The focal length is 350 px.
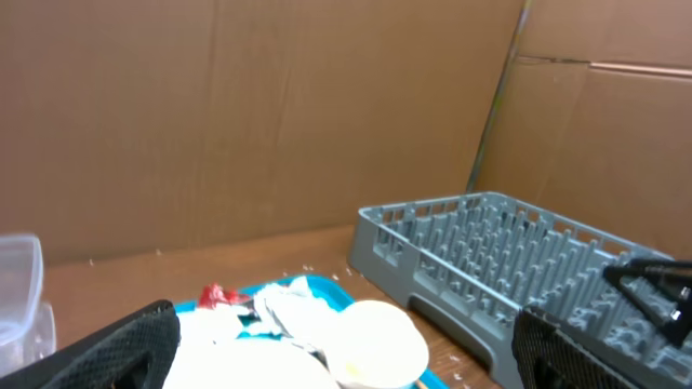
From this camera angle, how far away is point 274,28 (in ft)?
1.903

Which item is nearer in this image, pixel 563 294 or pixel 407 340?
pixel 407 340

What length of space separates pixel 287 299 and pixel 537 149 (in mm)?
832

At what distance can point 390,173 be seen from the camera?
2.866 ft

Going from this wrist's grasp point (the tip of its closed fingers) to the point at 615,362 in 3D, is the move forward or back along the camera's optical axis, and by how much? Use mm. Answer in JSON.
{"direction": "back", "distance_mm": 31}

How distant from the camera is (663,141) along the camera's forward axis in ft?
2.469

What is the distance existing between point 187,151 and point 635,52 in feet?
3.198

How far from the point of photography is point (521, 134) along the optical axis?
39.50 inches

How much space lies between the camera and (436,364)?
45.4 cm

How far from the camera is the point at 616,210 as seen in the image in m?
0.826

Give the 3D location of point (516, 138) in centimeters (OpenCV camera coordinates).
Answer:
(49.3, -16.5, 101.8)

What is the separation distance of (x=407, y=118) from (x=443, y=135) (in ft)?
0.525

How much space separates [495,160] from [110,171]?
982mm

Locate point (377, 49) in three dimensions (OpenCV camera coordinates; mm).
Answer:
(63, -299, 715)

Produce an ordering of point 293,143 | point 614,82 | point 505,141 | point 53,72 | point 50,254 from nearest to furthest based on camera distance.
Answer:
point 53,72 < point 50,254 < point 293,143 < point 614,82 < point 505,141

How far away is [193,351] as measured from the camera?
1.251ft

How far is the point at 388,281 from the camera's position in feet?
1.921

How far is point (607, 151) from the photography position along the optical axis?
83.8 cm

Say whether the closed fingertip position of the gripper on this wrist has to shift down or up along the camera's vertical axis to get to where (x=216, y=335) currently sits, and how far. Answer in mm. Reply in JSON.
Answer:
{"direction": "down", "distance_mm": 129}

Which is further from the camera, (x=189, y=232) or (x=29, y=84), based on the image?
(x=189, y=232)

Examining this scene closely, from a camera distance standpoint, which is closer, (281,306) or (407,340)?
(407,340)

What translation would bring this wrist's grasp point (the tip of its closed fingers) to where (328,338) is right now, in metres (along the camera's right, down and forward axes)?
(-0.020, 0.130, 0.305)

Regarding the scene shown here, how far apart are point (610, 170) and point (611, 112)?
13.6 centimetres

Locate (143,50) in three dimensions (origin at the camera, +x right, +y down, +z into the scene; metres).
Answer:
(-0.286, -0.204, 0.489)

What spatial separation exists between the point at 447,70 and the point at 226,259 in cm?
66.6

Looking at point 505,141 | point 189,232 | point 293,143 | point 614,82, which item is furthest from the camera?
point 505,141

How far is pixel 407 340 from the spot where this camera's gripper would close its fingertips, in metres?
0.356
